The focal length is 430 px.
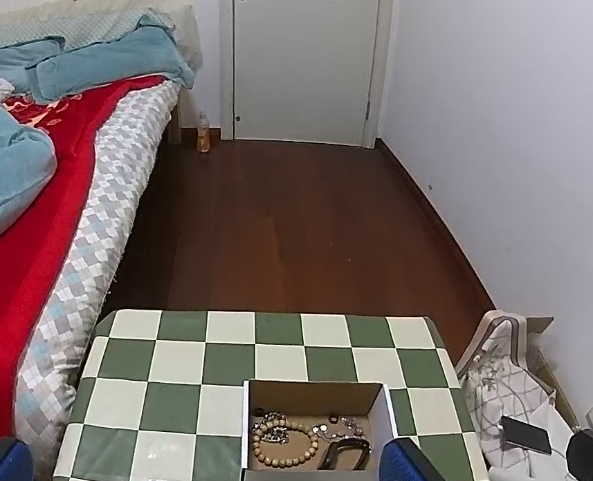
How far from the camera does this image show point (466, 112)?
61.07 inches

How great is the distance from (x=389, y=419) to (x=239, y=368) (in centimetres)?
22.5

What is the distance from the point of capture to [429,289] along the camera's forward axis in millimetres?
1505

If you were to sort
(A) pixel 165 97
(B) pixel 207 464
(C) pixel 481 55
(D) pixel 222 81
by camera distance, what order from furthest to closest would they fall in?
1. (D) pixel 222 81
2. (A) pixel 165 97
3. (C) pixel 481 55
4. (B) pixel 207 464

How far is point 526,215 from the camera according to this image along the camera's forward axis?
47.46 inches

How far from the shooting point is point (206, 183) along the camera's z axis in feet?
6.357

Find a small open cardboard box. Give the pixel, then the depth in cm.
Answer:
(315,480), 40.2 cm

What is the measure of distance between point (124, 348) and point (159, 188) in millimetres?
1413

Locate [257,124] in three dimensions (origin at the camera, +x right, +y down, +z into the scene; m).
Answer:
(-0.205, -0.675, 2.404)

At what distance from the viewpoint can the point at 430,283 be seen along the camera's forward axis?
1.530 meters

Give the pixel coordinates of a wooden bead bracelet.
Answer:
(285, 447)

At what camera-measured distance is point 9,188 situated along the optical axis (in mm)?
717

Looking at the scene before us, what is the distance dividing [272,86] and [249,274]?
4.261ft

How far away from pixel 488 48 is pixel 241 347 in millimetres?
1399

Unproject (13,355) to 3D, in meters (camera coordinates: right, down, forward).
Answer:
(-0.382, 0.148, 0.468)

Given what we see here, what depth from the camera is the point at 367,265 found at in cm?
156.2

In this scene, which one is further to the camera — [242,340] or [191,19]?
[191,19]

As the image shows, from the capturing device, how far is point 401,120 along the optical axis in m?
2.189

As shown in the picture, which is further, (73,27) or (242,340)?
(73,27)

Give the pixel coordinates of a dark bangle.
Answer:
(346, 454)
